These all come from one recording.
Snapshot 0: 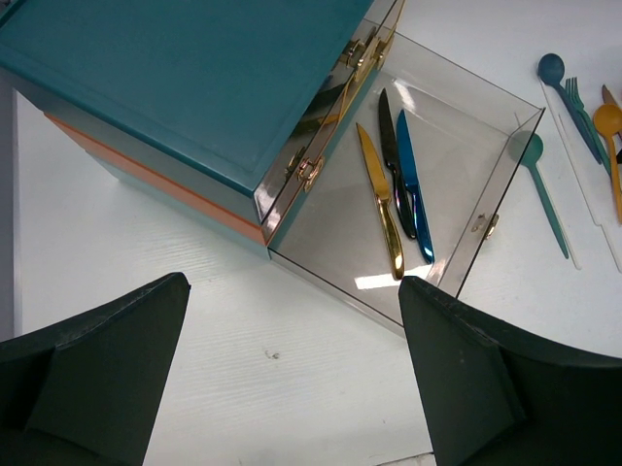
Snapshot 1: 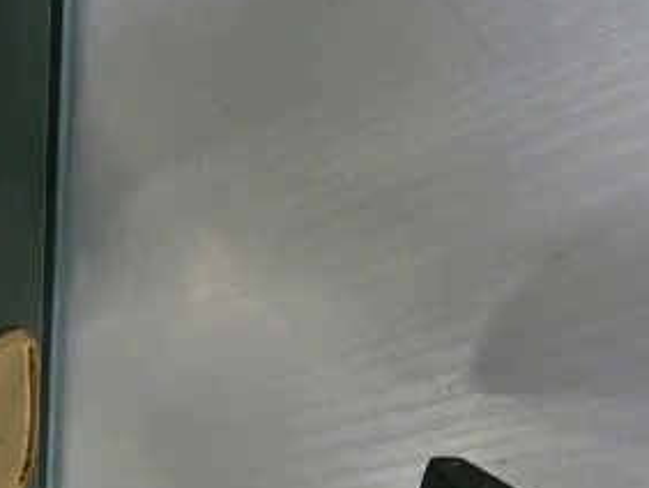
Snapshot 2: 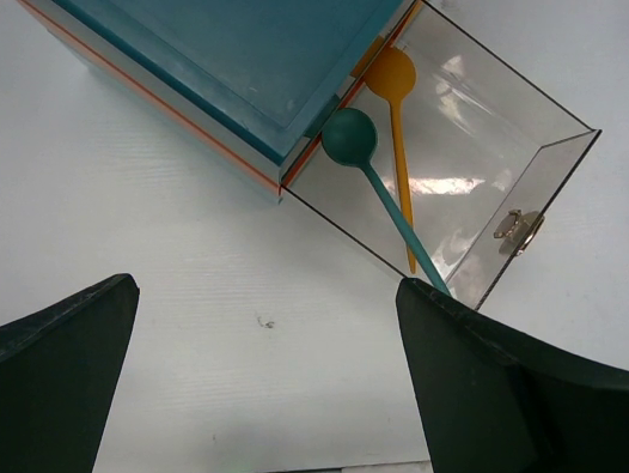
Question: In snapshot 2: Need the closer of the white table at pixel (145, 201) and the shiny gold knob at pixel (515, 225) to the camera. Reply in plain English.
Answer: Closer: the shiny gold knob

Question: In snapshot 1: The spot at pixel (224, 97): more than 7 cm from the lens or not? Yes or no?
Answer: yes

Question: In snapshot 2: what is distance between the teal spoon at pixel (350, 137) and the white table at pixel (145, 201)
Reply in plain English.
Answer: Approximately 21.2 cm.

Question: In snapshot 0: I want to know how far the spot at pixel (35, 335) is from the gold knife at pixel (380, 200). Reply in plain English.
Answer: Around 43.8 cm.

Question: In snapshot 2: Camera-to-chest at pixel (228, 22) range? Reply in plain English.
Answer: 21.0 cm.

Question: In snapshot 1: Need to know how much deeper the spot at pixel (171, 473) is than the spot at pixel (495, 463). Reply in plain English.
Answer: The spot at pixel (171, 473) sits 2.7 cm further back.

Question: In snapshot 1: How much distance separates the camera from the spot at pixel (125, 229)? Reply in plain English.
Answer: 17.5 cm.

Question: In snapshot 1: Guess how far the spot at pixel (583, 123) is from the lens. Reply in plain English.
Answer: Close to 14.2 cm.

